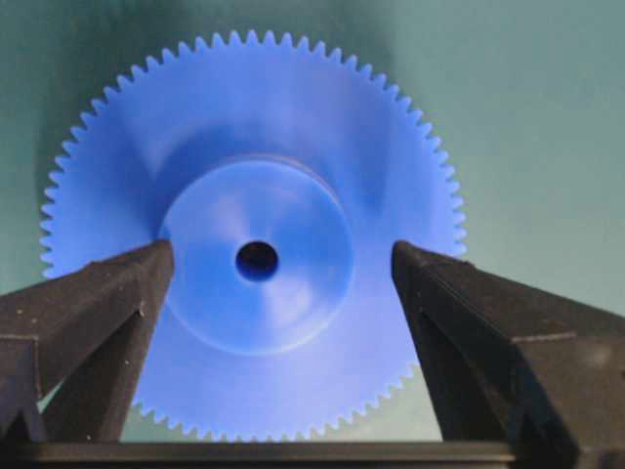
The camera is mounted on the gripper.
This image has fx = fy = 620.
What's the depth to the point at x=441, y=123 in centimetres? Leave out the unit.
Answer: 18
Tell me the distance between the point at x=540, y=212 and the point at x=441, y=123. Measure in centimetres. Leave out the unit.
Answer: 4
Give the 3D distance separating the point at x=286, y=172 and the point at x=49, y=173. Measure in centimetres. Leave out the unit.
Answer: 7
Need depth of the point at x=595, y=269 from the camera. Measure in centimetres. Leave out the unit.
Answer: 19
